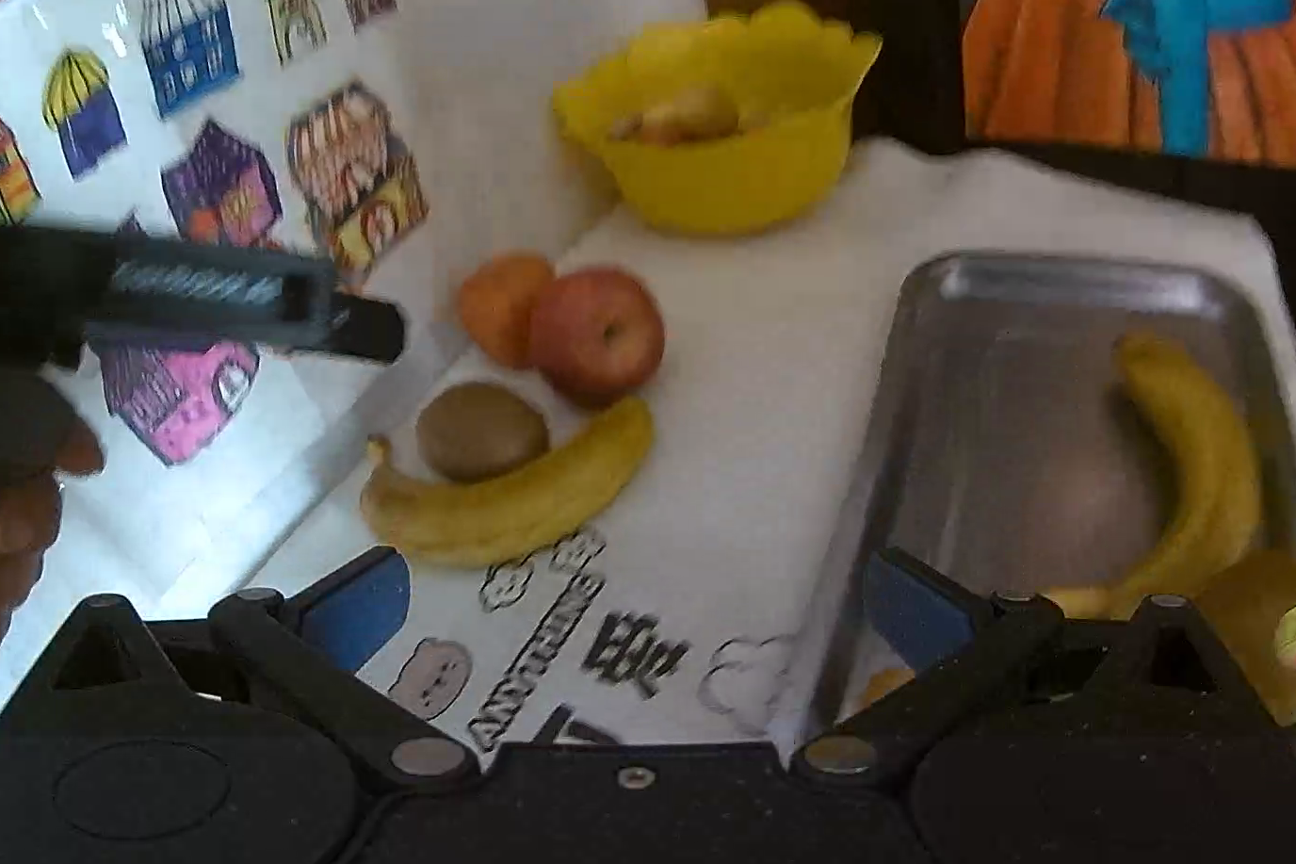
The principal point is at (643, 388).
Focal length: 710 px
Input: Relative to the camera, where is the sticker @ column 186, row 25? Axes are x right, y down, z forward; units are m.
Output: (-0.211, -0.169, 0.251)
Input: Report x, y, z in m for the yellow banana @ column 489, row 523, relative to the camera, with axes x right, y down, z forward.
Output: (-0.062, 0.059, 0.296)
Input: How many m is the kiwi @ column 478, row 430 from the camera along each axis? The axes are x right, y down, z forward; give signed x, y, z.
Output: (-0.073, 0.021, 0.325)
